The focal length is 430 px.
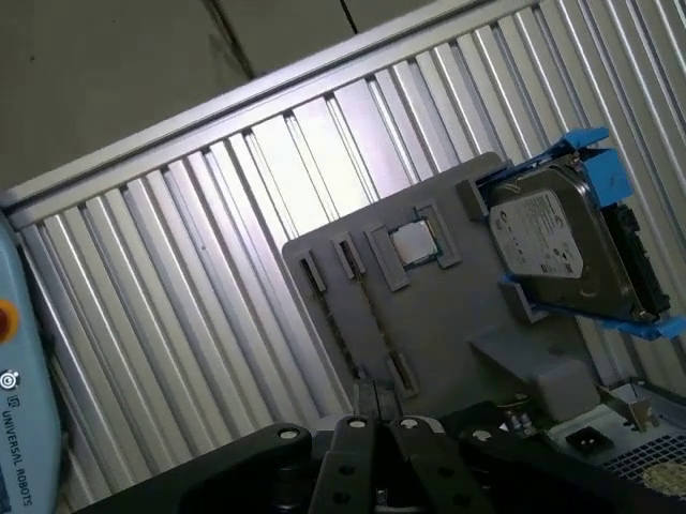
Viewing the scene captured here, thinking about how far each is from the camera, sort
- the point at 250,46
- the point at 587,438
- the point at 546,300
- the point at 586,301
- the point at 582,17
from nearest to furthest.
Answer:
1. the point at 586,301
2. the point at 546,300
3. the point at 587,438
4. the point at 582,17
5. the point at 250,46

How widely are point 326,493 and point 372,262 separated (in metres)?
0.287

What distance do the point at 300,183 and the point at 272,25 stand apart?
0.974 metres

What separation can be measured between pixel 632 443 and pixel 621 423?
0.091 ft

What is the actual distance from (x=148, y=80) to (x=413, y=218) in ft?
3.576

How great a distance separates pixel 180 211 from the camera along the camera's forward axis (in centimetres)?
36.9

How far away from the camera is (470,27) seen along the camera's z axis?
1.197 feet

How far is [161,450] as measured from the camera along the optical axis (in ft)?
1.221

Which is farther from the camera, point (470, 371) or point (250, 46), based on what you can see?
point (250, 46)

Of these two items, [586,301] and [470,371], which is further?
[470,371]

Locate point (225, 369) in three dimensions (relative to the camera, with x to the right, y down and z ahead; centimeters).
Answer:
(-10.4, 9.5, 37.1)

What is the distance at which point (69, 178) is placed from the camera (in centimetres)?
36.1

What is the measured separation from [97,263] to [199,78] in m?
0.949

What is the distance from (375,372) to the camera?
364mm

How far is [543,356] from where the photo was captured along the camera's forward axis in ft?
0.853

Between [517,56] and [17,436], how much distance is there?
525mm

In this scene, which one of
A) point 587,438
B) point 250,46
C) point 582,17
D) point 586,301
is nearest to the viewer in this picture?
point 586,301

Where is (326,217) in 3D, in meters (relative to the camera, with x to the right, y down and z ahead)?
(-0.015, -0.038, 0.369)

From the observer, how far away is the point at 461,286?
364 mm

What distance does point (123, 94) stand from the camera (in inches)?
45.24

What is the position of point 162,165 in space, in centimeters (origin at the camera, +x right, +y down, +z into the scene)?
(-15.8, -8.4, 36.6)

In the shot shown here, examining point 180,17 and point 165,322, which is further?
point 180,17

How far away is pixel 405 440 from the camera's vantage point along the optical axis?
0.102 meters
